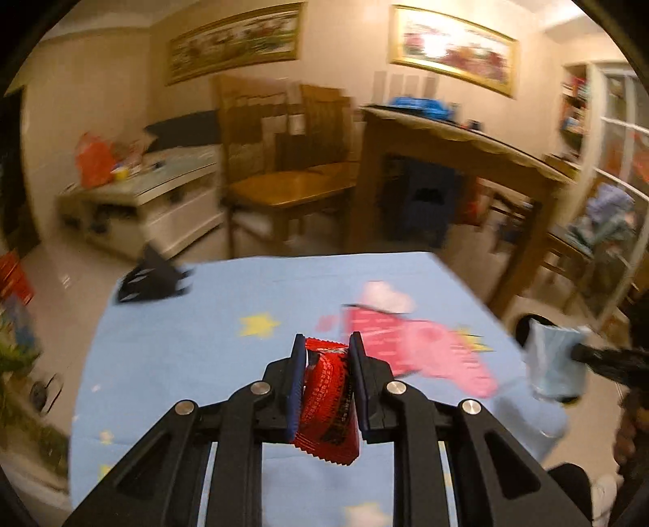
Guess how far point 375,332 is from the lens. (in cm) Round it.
32

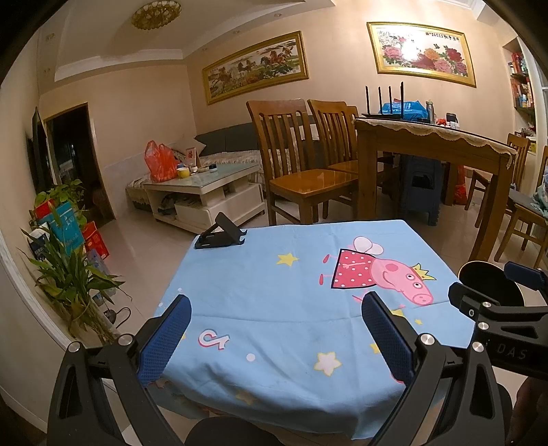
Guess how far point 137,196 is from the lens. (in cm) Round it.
234

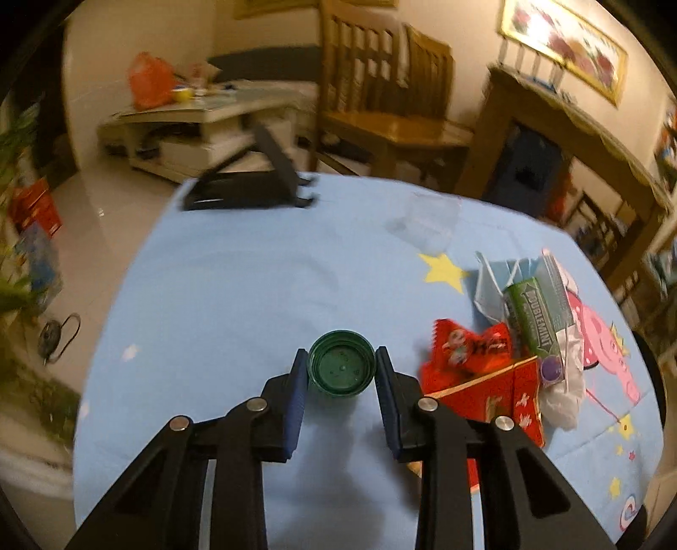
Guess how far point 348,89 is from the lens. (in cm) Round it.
76

